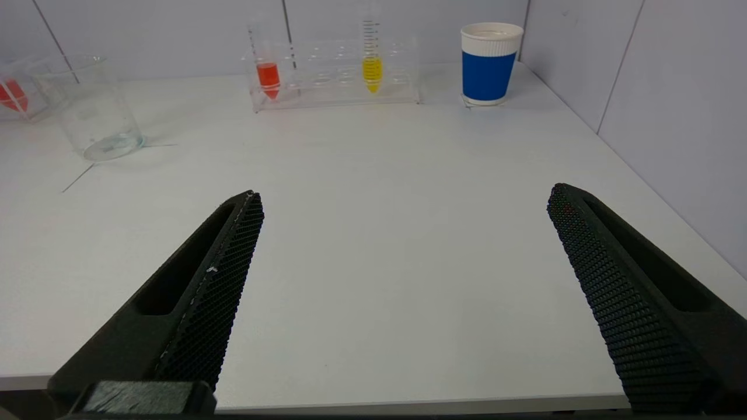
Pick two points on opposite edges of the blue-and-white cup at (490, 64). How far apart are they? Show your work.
Real size ≈ 6.4 cm
Edges: (462, 64), (513, 64)
Size in pixels = 513 - 462 = 51 px
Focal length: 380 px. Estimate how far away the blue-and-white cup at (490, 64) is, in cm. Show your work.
Distance = focal length × real size / size in pixels = 380 × 6.4 / 51 = 47.7 cm
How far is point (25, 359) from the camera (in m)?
0.25
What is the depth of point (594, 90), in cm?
45.1
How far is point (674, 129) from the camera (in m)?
0.33
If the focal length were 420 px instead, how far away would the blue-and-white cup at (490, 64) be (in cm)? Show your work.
Distance = focal length × real size / size in pixels = 420 × 6.4 / 51 = 52.7 cm
